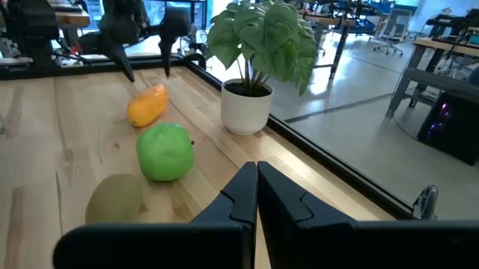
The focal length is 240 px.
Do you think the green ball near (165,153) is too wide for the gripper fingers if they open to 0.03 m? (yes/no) yes
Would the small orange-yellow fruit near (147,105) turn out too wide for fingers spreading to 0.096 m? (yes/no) no
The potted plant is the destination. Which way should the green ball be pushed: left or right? right
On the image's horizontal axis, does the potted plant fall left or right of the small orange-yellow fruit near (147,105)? right
